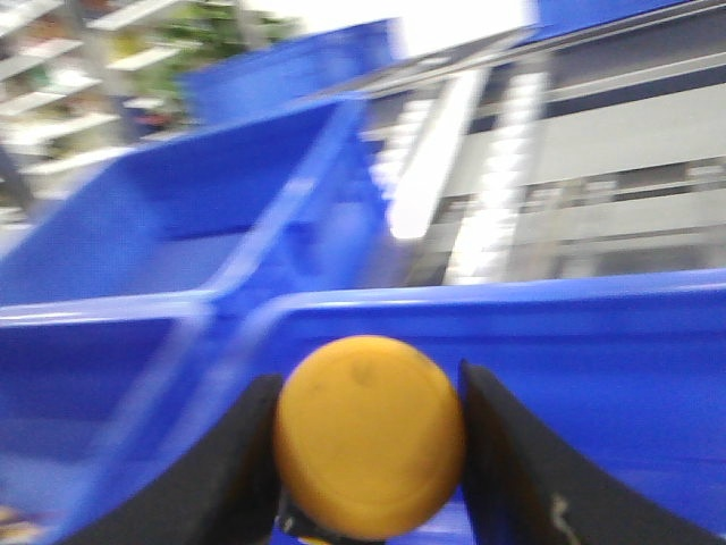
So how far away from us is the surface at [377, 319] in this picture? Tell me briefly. The depth is 345 millimetres.
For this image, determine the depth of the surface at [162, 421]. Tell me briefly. Roughly 360 millimetres.
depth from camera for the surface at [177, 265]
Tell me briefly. Its depth is about 813 millimetres.
